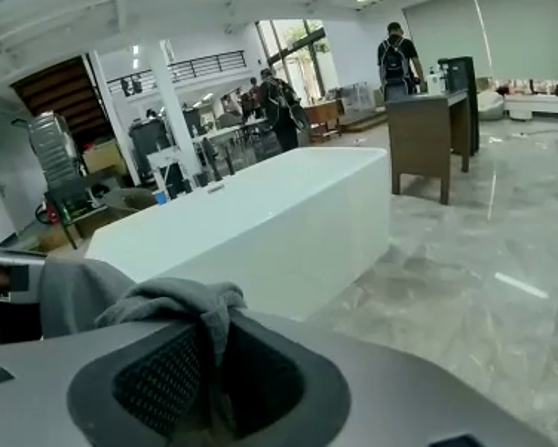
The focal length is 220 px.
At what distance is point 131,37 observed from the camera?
2.14 m

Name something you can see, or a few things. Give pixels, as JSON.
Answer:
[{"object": "cloth", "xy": [172, 305]}]

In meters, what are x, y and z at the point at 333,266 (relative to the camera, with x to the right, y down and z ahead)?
(0.244, 0.192, 1.040)

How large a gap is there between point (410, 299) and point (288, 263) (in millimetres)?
630

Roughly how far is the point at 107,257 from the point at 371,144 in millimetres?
3688

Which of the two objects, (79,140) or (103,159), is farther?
(79,140)

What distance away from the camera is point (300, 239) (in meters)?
0.86

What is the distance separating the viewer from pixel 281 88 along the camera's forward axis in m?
3.08

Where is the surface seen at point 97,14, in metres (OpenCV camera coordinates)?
(-2.173, -2.747, 1.557)

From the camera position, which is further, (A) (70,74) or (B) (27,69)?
(A) (70,74)

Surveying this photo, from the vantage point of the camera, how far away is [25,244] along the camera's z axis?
85.32 inches

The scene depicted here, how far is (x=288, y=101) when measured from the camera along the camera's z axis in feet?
10.35

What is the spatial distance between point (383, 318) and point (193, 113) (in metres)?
3.65

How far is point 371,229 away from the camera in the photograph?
1.17 m

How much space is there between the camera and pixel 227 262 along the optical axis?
69.4cm

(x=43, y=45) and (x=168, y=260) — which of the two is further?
(x=43, y=45)

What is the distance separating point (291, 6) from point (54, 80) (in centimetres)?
460.8

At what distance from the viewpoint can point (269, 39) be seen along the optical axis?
467.2 centimetres
